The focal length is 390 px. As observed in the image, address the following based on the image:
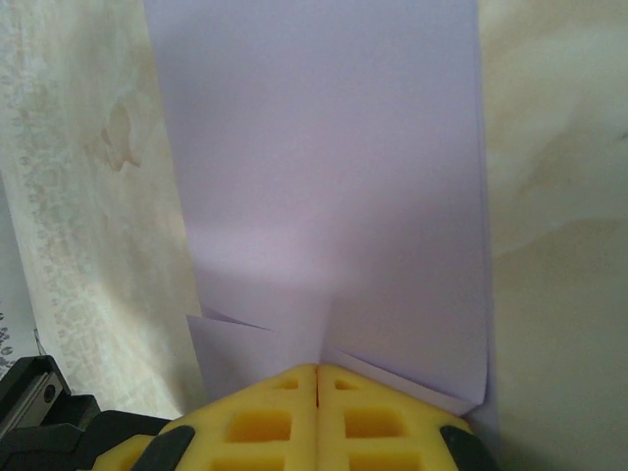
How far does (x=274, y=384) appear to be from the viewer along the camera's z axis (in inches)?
3.14

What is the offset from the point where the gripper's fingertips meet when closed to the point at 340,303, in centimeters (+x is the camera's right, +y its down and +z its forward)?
(0.5, -2.1, -0.8)

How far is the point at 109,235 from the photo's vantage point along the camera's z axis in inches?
8.11

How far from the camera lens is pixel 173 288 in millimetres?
155

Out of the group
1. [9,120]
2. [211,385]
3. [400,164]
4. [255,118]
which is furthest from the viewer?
[9,120]

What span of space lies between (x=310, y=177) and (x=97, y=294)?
0.228 m

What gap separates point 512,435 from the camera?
6.2 centimetres

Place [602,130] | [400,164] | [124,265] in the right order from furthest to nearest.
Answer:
[124,265], [400,164], [602,130]

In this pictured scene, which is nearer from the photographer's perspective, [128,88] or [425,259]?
[425,259]

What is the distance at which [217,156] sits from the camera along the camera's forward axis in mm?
111

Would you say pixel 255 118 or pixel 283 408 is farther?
pixel 255 118

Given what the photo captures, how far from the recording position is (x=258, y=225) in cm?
10.3

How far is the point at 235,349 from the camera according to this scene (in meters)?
0.126

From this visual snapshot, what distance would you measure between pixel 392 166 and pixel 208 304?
9.0 cm

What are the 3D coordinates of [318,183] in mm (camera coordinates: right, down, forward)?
(1, -12, 83)

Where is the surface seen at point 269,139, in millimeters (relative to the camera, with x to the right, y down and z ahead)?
(-11, -24, 93)

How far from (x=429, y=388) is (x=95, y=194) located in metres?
0.206

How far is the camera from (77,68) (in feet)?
0.625

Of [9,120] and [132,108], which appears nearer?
[132,108]

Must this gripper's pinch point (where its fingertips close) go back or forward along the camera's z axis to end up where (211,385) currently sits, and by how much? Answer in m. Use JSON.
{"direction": "forward", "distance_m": 0.053}

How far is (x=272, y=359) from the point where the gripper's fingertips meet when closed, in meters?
0.021

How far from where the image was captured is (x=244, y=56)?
0.304ft

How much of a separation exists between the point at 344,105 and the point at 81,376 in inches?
16.40

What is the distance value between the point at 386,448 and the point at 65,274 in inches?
13.79

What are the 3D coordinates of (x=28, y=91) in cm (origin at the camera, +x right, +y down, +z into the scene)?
(-21.4, -11.1, 28.7)

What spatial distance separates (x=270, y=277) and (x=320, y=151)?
0.127 ft

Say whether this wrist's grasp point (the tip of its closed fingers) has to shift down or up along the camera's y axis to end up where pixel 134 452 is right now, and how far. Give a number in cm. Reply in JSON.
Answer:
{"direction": "down", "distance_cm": 2.3}
